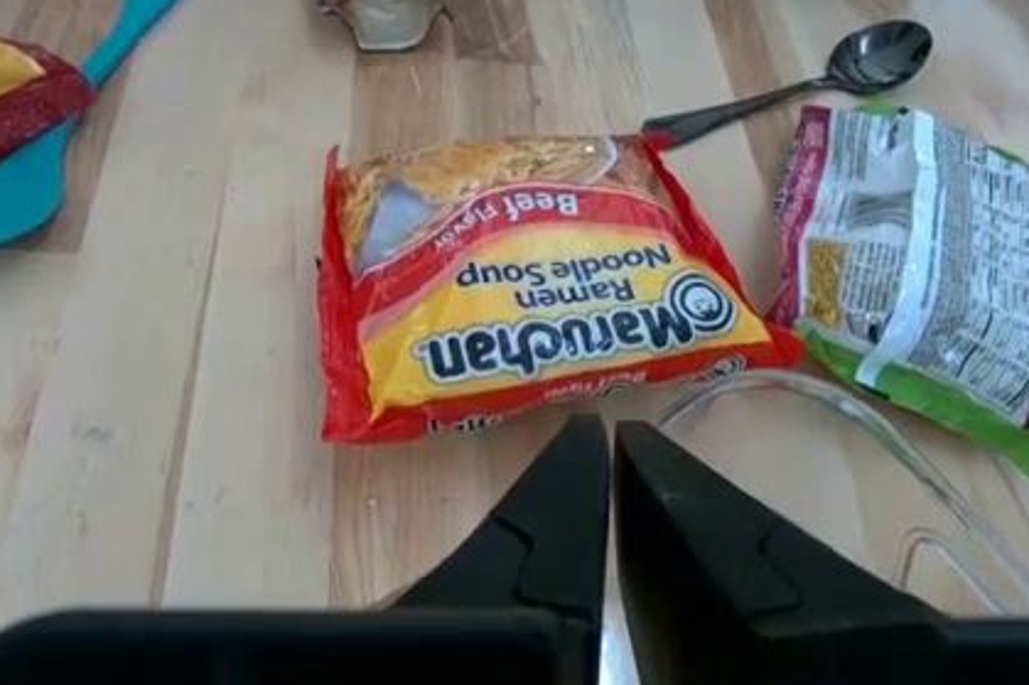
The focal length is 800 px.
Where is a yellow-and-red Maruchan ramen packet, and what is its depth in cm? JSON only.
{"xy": [529, 283], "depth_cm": 24.1}
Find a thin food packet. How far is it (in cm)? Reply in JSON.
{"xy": [922, 217], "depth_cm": 28.6}
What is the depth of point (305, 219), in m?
0.292
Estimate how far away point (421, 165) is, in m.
0.268
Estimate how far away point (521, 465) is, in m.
0.256
